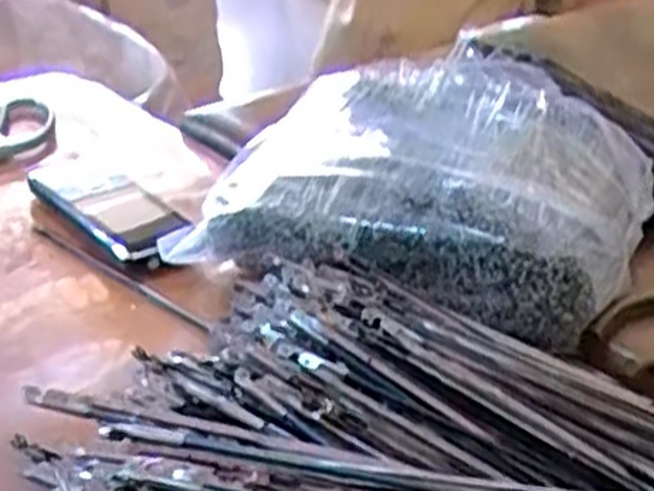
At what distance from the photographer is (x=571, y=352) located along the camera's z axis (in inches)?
18.59

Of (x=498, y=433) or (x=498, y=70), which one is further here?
(x=498, y=70)

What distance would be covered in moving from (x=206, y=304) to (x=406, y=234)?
0.122 meters

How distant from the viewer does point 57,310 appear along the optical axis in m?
0.475

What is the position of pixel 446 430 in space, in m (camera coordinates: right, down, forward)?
(0.045, 0.070, 0.346)

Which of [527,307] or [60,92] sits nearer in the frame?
[527,307]

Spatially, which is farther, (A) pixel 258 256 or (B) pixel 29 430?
(A) pixel 258 256

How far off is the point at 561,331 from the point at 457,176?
0.310 ft

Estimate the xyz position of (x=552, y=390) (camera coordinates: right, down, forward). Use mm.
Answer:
(92, 60, 378)

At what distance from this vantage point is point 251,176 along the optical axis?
50.8 centimetres

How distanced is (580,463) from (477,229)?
14.4 centimetres

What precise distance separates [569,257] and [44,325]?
26.6cm

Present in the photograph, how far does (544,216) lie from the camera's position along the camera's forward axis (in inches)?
17.95

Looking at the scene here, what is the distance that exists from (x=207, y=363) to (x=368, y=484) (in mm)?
115

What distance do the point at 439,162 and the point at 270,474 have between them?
0.746ft

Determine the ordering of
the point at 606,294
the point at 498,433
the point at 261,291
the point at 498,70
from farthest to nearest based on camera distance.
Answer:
the point at 498,70 → the point at 606,294 → the point at 261,291 → the point at 498,433

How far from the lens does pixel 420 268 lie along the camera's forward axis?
0.486 meters

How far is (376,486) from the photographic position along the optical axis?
12.48 inches

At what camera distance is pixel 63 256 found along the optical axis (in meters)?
0.532

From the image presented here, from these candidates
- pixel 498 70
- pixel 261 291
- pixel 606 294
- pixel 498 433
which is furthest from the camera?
pixel 498 70

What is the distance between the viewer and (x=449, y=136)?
53.2 centimetres

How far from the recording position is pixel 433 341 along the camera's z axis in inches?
15.32

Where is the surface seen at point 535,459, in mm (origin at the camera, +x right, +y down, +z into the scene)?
(79, 81, 349)
